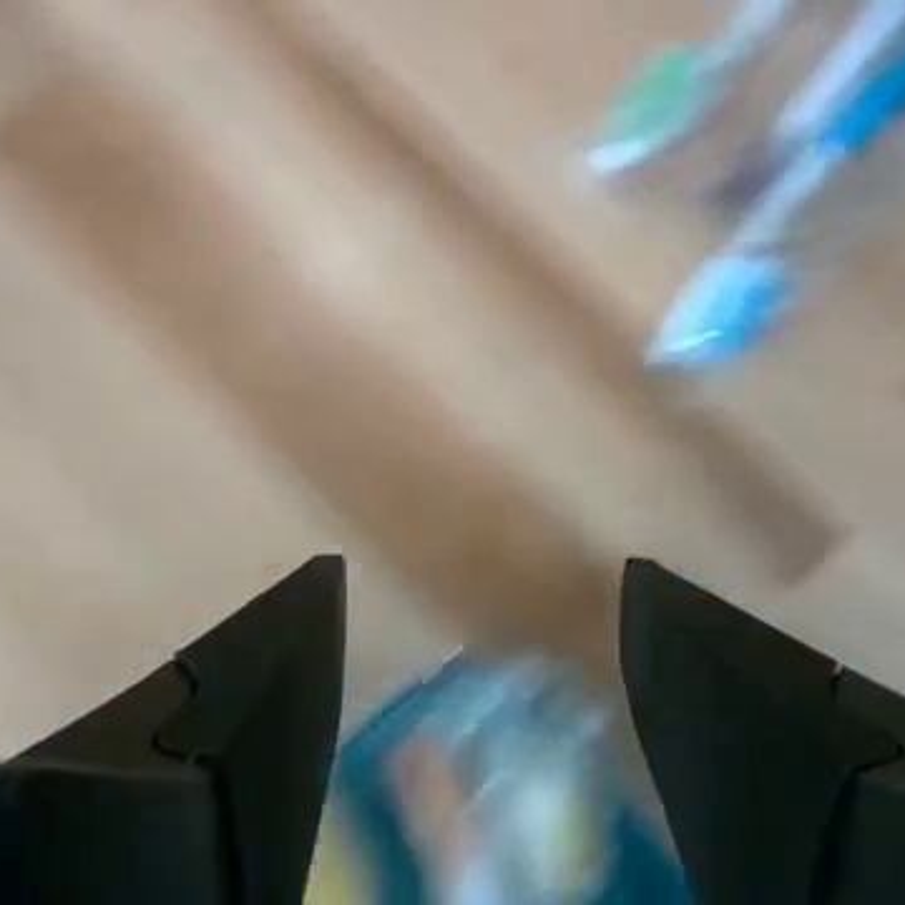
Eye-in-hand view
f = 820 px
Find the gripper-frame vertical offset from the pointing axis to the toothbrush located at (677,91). Up by 7.3cm.
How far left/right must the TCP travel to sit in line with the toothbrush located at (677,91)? Right by 5.3cm.
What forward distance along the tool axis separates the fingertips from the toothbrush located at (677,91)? 13.0cm.
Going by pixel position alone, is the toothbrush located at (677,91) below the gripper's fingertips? No.
